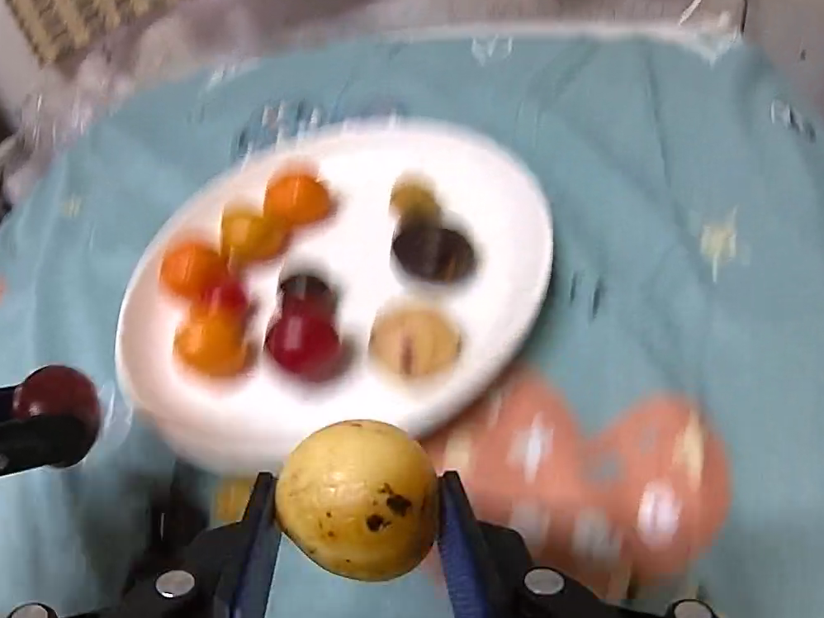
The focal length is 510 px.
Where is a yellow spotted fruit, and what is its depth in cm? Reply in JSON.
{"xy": [357, 510], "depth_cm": 10.6}
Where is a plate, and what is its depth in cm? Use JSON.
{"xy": [501, 208], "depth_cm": 27.1}
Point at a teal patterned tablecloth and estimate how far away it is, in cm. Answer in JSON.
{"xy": [741, 332], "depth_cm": 19.3}
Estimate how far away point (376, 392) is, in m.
0.242
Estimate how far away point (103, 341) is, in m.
0.336
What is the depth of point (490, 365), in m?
0.199
